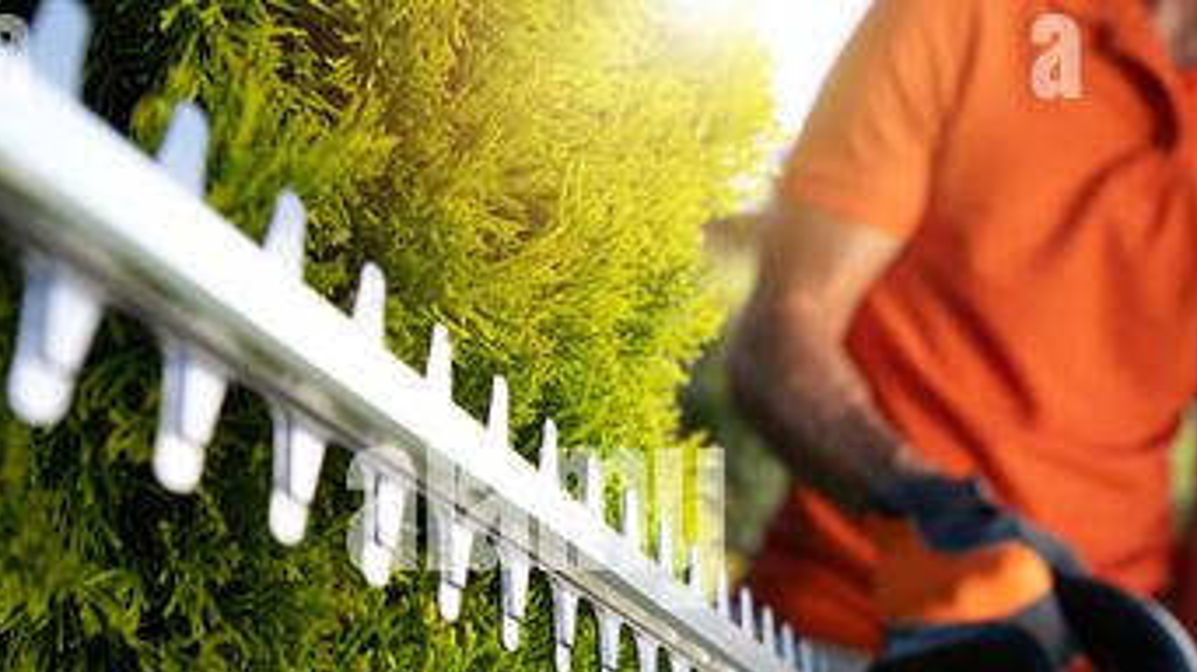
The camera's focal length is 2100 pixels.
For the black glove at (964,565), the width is 4.9in.
